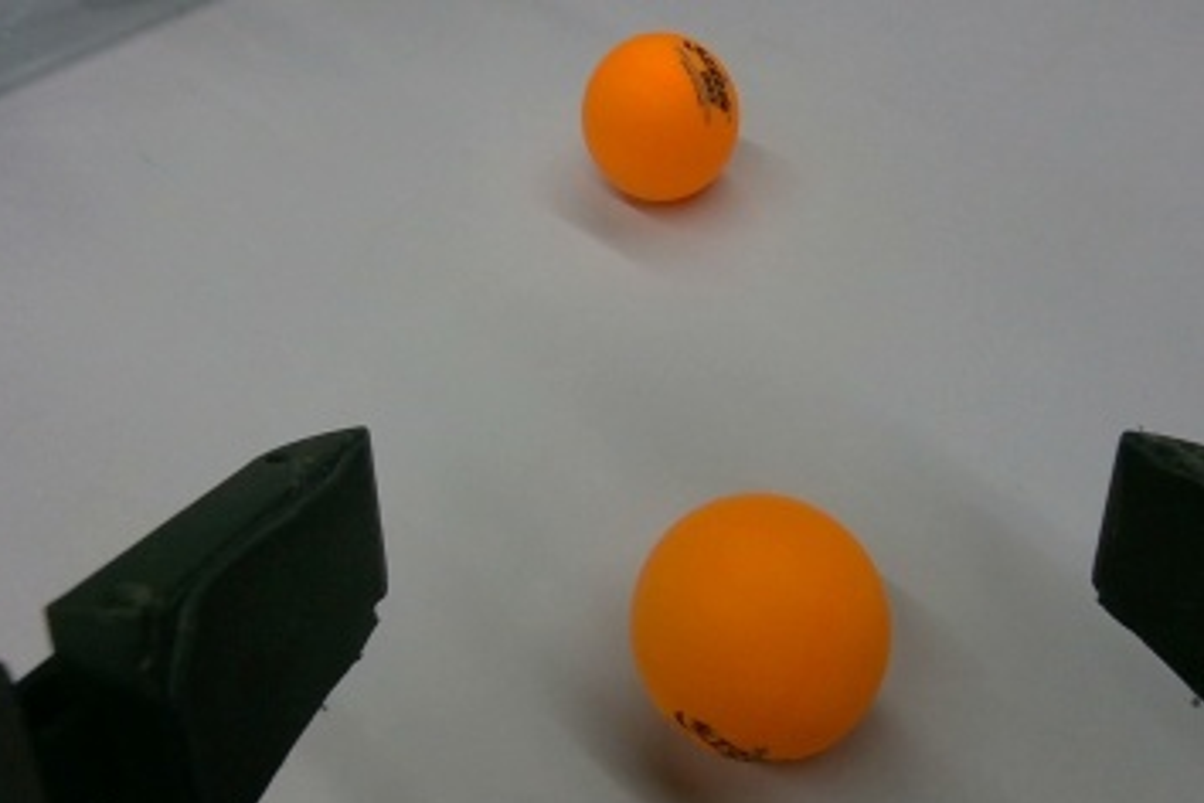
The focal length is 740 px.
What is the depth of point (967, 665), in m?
0.131
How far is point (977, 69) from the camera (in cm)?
23.4
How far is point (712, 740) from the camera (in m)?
0.102
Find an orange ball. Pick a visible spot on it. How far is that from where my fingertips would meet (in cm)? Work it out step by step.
Where the fingertips would meet: pixel (734, 450), depth: about 11.2 cm
Orange ball: pixel (760, 603), depth: about 9.9 cm
Ahead = object depth - fingertip depth = 9.9 - 11.2 = -1.3 cm
Right of the fingertips: about 0.2 cm
Down from the fingertips: about 2.0 cm
Straight-line distance = sqrt(ahead^2 + right^2 + down^2) = sqrt((-1.3)^2 + 0.2^2 + 2.0^2) = 2.4 cm
